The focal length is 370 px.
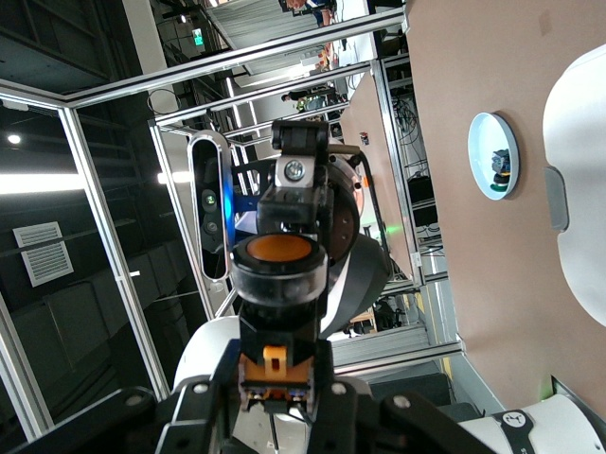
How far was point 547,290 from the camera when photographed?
2.261 ft

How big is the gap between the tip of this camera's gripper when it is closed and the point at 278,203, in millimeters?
74

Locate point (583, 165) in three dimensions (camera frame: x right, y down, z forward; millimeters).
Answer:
(236, -53, 307)

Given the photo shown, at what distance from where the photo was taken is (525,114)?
2.070ft

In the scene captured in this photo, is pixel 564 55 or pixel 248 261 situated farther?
pixel 564 55

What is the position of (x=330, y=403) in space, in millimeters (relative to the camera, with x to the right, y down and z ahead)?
(8, 53, 110)

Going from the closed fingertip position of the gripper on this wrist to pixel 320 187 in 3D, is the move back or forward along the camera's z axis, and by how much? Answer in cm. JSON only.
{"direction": "forward", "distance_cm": 3.8}

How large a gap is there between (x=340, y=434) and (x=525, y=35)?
2.314 feet

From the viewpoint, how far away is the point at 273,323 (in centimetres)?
13.8

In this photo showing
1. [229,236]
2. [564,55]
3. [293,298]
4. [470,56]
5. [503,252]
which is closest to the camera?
[293,298]

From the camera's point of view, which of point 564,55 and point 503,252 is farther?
point 503,252

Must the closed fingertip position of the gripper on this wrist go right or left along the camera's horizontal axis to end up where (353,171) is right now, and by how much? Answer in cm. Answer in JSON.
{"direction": "right", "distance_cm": 4.7}

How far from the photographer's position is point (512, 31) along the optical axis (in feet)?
2.016

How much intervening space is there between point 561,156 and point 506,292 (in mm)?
638

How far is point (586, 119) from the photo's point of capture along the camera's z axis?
0.292m

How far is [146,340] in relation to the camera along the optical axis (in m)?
1.367

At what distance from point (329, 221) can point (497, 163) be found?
0.633 meters

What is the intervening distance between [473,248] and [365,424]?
1018mm

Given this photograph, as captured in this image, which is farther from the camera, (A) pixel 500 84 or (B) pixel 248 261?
(A) pixel 500 84

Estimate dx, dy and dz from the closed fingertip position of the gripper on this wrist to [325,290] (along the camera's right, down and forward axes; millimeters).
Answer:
(21, -29, 18)

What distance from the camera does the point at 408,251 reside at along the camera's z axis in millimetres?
1985

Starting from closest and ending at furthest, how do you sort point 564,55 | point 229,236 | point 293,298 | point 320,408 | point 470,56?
point 320,408 < point 293,298 < point 229,236 < point 564,55 < point 470,56

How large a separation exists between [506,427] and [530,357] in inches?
8.96

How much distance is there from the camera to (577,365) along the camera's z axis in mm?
650

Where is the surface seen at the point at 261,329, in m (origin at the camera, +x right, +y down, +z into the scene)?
(-0.016, 0.037, 0.136)

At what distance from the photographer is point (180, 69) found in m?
1.196

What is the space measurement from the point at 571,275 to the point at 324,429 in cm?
36.6
